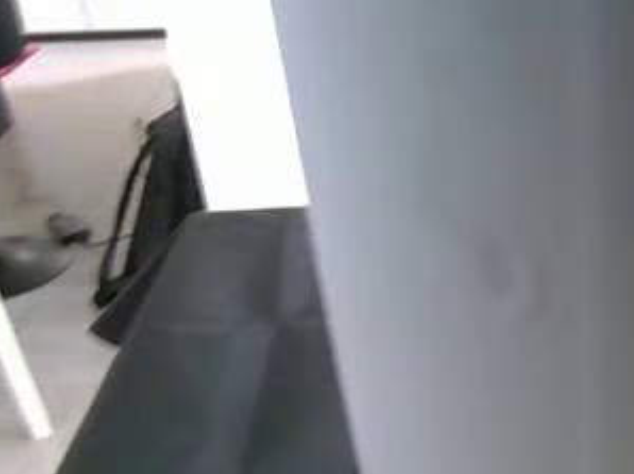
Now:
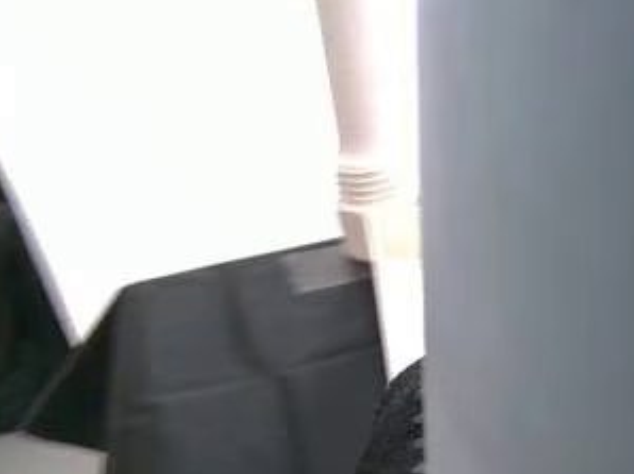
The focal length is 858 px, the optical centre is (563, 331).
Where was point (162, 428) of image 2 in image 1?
[164, 354]
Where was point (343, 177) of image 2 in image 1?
hidden
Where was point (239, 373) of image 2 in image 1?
[250, 315]
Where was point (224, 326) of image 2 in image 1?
[257, 268]
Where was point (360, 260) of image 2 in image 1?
hidden
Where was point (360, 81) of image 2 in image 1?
hidden
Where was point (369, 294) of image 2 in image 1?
hidden
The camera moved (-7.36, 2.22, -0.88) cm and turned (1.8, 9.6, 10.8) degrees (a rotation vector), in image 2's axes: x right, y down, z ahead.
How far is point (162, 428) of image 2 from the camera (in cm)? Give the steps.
Same point in image 1: (164, 354)
Lens distortion: small
Without the rotation = (164, 354) rotated by (-1.8, -9.6, -10.8) degrees = (-12, 481)
Parallax in x = -12 − 162 = -174 px
Pixels from centre = -12 − 563 = -575 px
Depth = (focal length × move right − pixels from centre × move ahead) ÷ parallax = (858 × (-7.36) − (-575) × (-0.88)) ÷ (-174) = (-6314.88 − 506) ÷ (-174) = -6820.88 ÷ (-174) = 39.2 cm
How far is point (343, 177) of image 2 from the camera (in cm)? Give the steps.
Same point in image 1: hidden, so can't triangulate
Depth by eye ≈ 51.7 cm
